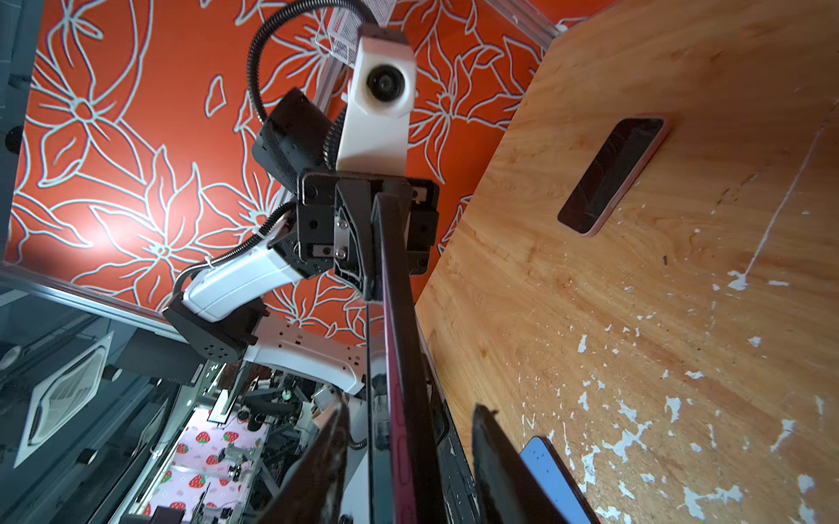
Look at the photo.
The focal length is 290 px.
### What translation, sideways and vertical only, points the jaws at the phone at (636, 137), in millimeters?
right: 282 mm; up: 45 mm

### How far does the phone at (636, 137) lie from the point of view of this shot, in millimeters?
around 359 mm

